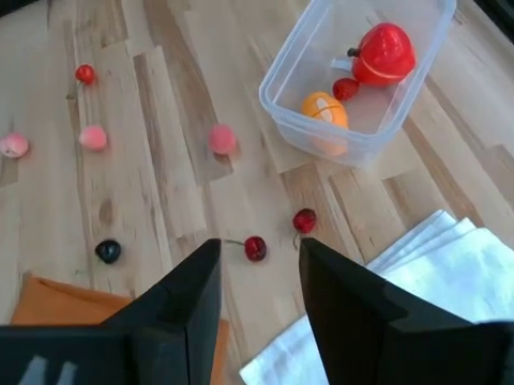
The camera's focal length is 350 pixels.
**Question:** A vertical partition drawn in the image halfway between the dark purple fruit at <106, 251> and the pink fruit at <222, 138> splits the picture in two. Which part holds the dark purple fruit at <106, 251>: right or left? Format: JSON
**Answer:** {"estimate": "left"}

**Question:** Would telling the robot to swing its gripper leftward in the camera frame send it toward it or away from it, with respect to the dark purple fruit at <106, 251>? Format: JSON
**Answer:** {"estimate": "toward it"}

**Question:** Is it untrue that the orange toy fruit at <323, 110> is not right of the pink fruit at <222, 138>? Format: JSON
**Answer:** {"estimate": "yes"}

